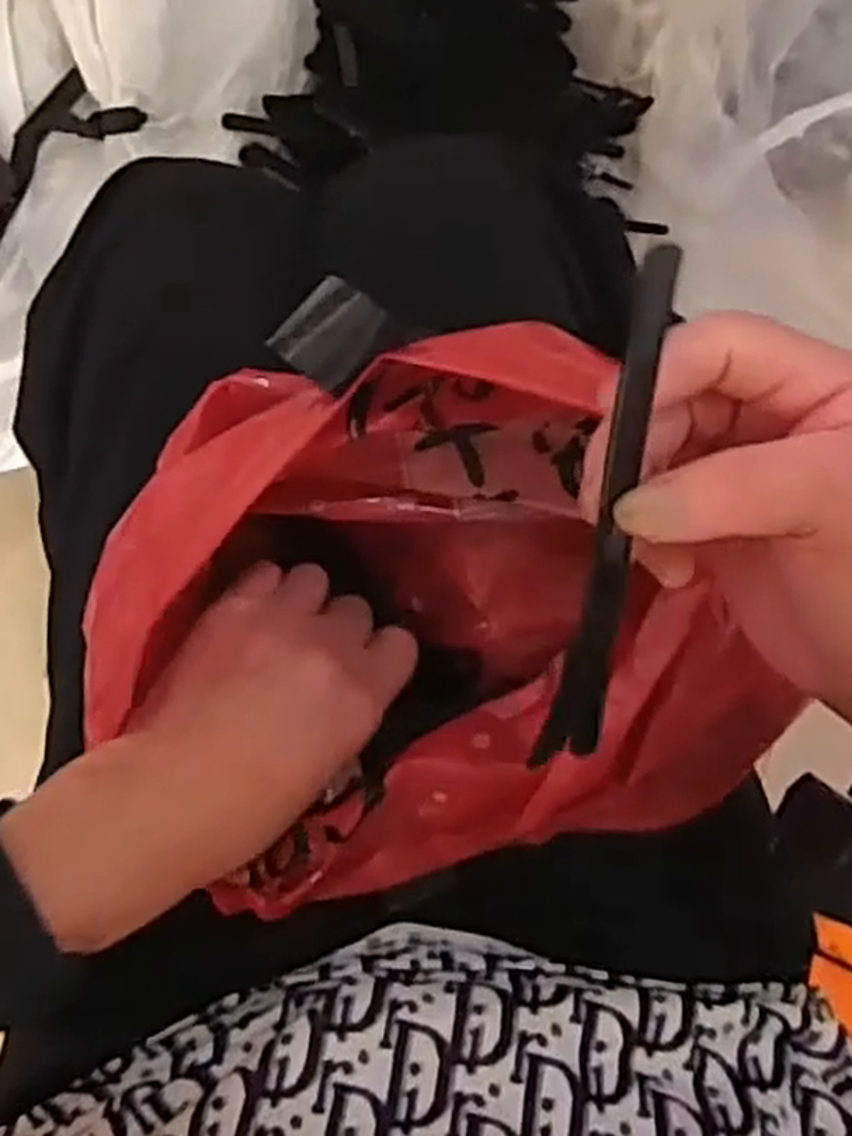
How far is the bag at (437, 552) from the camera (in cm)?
35.3
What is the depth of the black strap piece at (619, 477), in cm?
26.7
